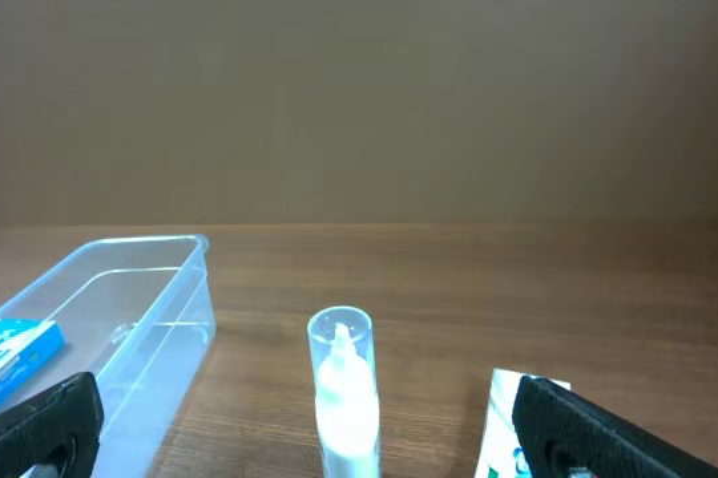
Would a 20in advance of the TCP along its approach vector fall short of the container @ x=124, y=296? Write 1 for yes and 0 for no.
0
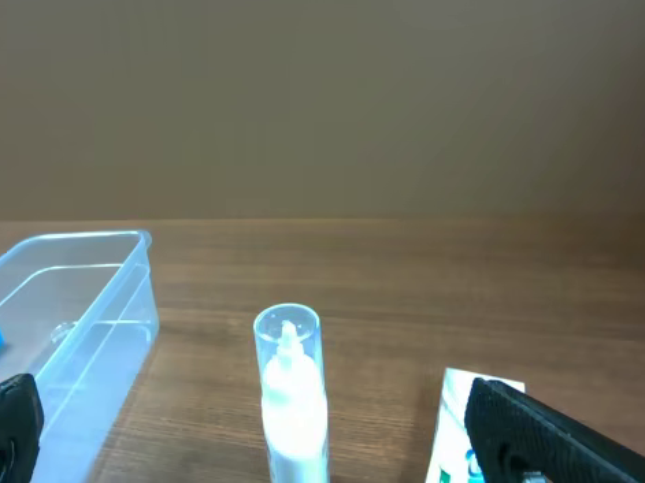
Would a 2in advance of the TCP along its approach vector fall short of the bottle @ x=286, y=323? Write 1 for yes and 0 for no.
1
